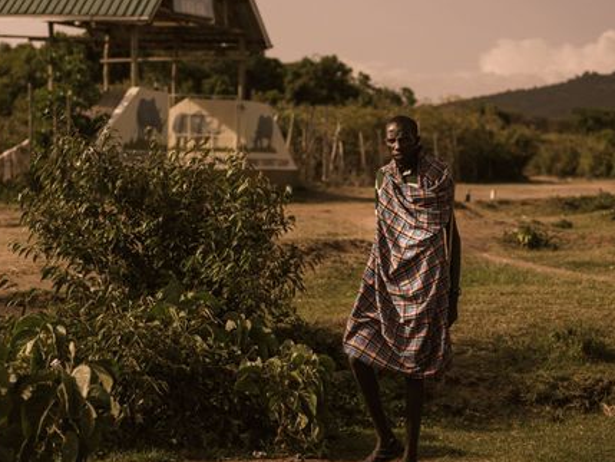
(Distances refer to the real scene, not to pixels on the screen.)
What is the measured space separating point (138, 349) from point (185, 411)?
19.4 inches

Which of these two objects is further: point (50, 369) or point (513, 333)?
point (513, 333)

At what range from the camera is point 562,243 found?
17.6m

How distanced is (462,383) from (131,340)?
2.57 meters

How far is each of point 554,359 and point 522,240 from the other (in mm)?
7247

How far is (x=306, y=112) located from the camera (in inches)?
1187

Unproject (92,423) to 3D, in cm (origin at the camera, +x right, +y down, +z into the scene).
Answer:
(-75, 68, 489)

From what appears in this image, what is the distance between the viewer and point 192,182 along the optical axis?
9.07m

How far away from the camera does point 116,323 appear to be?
25.7 ft

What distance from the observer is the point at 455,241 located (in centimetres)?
683

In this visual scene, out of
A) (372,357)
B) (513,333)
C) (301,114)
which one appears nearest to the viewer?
(372,357)

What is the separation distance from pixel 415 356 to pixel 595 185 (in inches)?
1080

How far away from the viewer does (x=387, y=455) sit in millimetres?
7103

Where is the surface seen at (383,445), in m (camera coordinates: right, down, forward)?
(0.38, 1.08, 7.06)

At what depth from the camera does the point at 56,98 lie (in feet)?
65.4

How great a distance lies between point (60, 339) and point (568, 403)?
14.7 feet

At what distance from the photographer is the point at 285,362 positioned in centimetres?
763

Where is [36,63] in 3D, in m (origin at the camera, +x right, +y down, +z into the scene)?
(-6.51, -4.02, 33.49)

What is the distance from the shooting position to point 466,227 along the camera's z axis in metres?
18.6

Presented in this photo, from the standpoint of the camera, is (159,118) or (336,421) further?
(159,118)

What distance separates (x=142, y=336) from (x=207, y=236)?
139cm

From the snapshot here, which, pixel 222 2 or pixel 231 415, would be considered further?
pixel 222 2

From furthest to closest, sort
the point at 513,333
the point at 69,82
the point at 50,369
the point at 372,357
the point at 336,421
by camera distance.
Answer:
the point at 69,82 > the point at 513,333 > the point at 336,421 > the point at 372,357 > the point at 50,369
